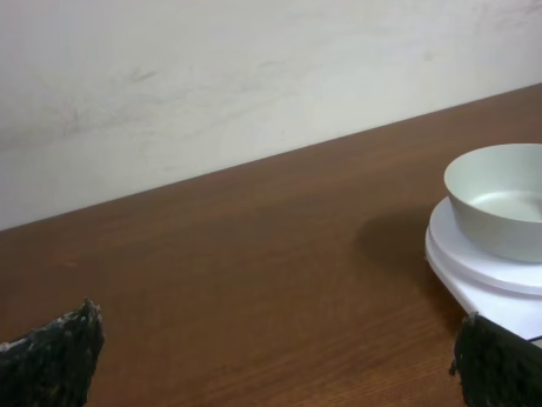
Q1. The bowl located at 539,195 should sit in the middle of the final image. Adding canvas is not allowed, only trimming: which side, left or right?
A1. Left

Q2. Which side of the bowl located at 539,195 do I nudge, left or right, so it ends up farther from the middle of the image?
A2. Left

